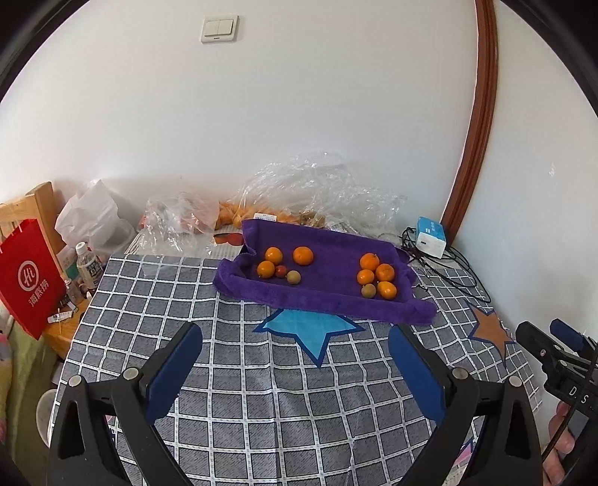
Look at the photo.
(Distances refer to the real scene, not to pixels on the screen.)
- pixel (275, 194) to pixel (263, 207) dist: 4.7 cm
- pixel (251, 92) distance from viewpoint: 45.0 cm
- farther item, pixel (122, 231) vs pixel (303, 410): pixel (122, 231)
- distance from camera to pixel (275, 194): 56.6 cm
